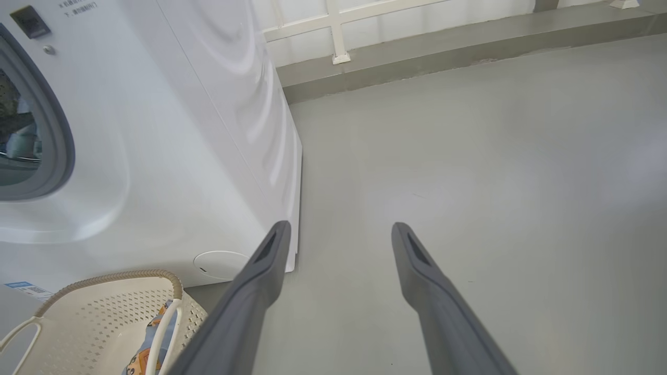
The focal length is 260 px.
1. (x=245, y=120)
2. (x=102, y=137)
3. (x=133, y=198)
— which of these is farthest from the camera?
(x=245, y=120)

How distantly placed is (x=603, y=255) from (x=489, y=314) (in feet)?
0.75

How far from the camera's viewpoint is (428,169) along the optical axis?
633 millimetres

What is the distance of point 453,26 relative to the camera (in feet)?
3.57

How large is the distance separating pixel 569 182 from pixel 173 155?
71.7cm

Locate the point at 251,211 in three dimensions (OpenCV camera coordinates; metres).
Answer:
(-0.111, 0.006, 0.358)

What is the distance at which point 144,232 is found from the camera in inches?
14.72

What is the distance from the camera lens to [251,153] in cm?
38.3

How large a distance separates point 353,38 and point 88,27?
1128mm

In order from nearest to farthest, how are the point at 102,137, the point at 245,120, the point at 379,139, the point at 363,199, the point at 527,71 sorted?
the point at 102,137
the point at 245,120
the point at 363,199
the point at 379,139
the point at 527,71

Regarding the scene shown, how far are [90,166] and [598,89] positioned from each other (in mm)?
1189

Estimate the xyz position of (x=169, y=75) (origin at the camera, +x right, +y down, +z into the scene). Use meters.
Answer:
(-0.146, -0.121, 0.229)

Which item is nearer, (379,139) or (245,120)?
(245,120)

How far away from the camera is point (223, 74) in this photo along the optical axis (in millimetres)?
325

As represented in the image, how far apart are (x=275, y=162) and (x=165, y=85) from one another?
27.1 cm

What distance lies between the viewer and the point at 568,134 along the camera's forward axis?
612mm

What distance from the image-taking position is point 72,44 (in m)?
0.20

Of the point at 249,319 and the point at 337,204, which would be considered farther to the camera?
the point at 337,204

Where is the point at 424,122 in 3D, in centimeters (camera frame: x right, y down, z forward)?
(28.3, -25.7, 76.7)

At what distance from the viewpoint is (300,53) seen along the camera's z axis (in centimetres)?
110.7

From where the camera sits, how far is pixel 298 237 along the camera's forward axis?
54.6 cm

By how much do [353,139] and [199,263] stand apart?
1.797 ft

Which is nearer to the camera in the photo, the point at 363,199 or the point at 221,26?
the point at 221,26
